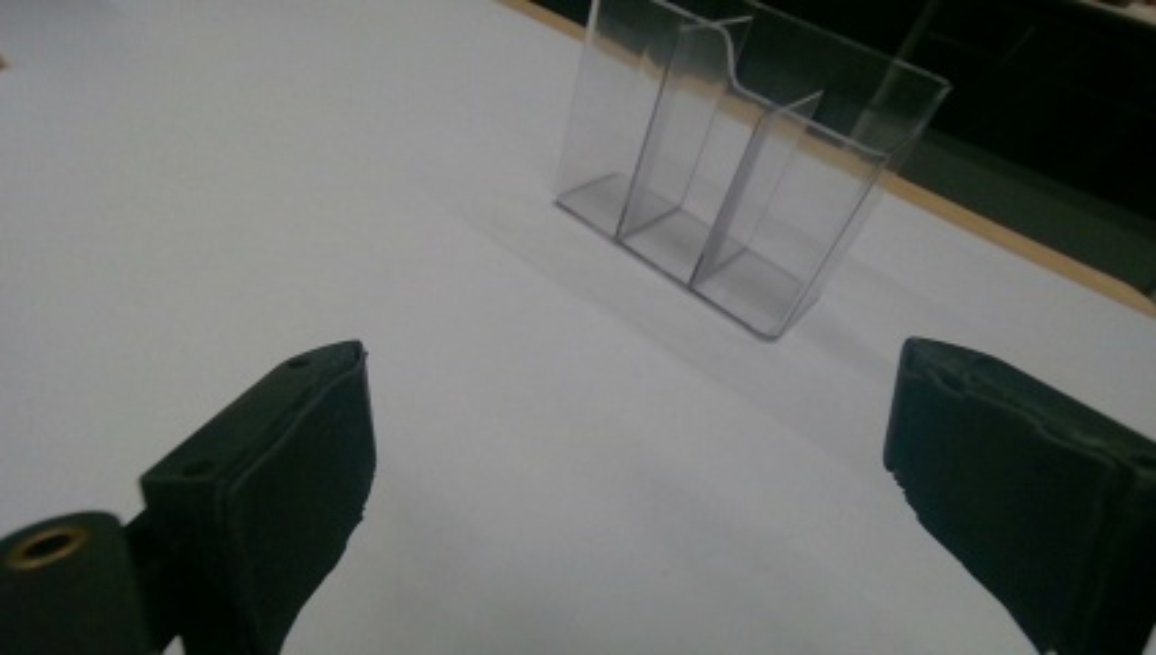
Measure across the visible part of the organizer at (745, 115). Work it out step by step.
Actual span ≈ 12.9 cm
Opposite edges: (587, 41), (863, 216)
Apparent span = √((863 - 587)² + (216 - 41)²) = 327 px
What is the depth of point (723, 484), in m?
0.19
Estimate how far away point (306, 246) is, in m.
0.23
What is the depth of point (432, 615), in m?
0.14
